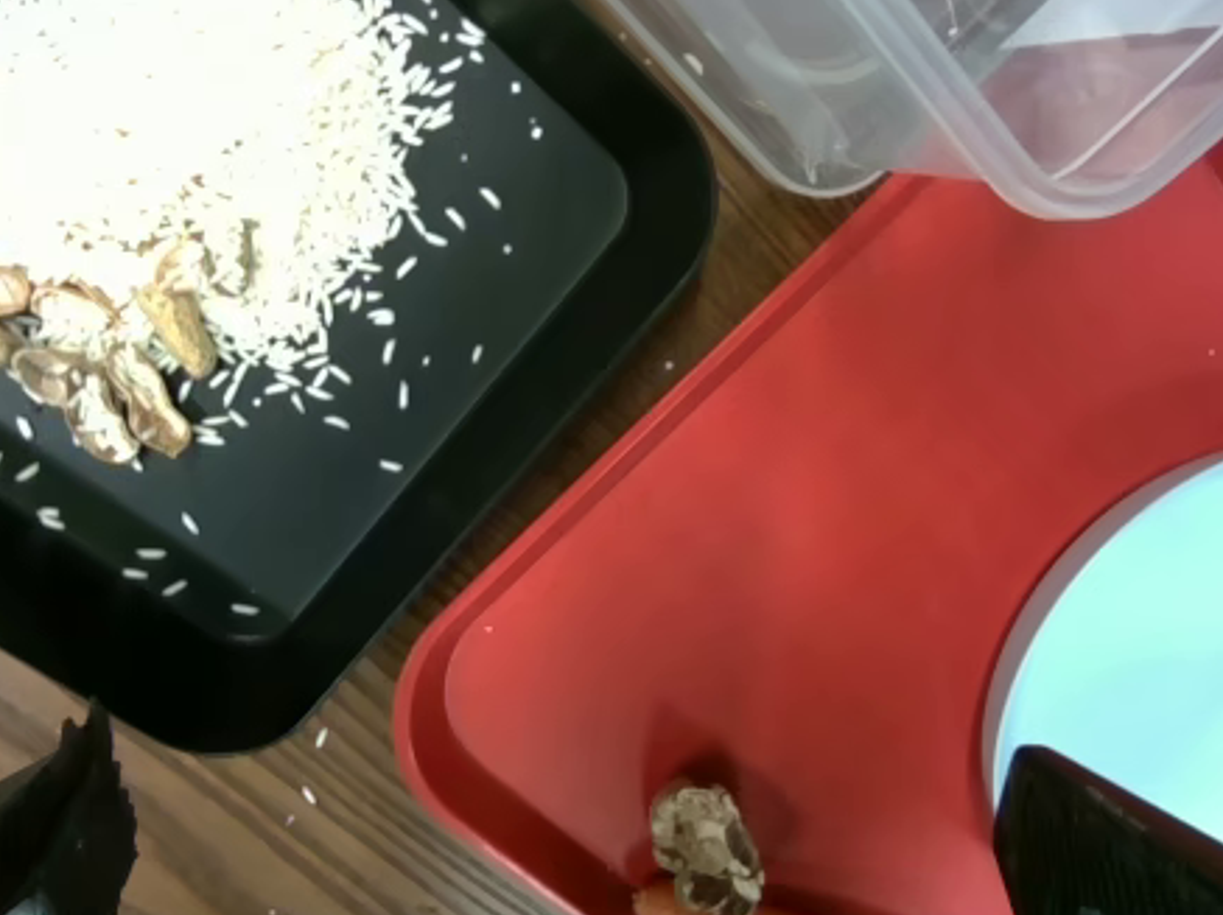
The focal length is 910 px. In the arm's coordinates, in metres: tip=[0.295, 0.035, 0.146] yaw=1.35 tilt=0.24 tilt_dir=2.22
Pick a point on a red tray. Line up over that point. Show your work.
Red tray: pixel (734, 625)
Going straight down, the gripper lands at: (476, 463)
Error right in the picture ~ 0.077 m
Error up in the picture ~ -0.059 m
Picture right, in the arm's axes = (cos(yaw), sin(yaw)) = (cos(1.35), sin(1.35)) = (0.219, 0.976)
Picture up, in the arm's axes = (-sin(yaw), cos(yaw)) = (-0.976, 0.219)
Move = error right * picture right + error up * picture up = 0.077 * (0.219, 0.976) + (-0.059) * (-0.976, 0.219) = (0.074, 0.062) m
Goal = tip + move = (0.295, 0.035) + (0.074, 0.062) = (0.369, 0.097) m
Distance to move = sqrt(0.074**2 + 0.062**2) = 0.097 m
Lined up before the move (within 0.02 m)? 0.097 >= 0.02, so no
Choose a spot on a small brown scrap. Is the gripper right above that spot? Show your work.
Small brown scrap: pixel (709, 852)
Going straight down, the gripper lands at: (476, 463)
Error right in the picture ~ 0.067 m
Error up in the picture ~ -0.124 m
Picture right, in the arm's axes = (cos(yaw), sin(yaw)) = (cos(1.35), sin(1.35)) = (0.219, 0.976)
Picture up, in the arm's axes = (-sin(yaw), cos(yaw)) = (-0.976, 0.219)
Move = error right * picture right + error up * picture up = 0.067 * (0.219, 0.976) + (-0.124) * (-0.976, 0.219) = (0.136, 0.038) m
Goal = tip + move = (0.295, 0.035) + (0.136, 0.038) = (0.431, 0.073) m
Distance to move = sqrt(0.136**2 + 0.038**2) = 0.141 m
Lined up (within 0.02 m)? 0.141 >= 0.02, so no
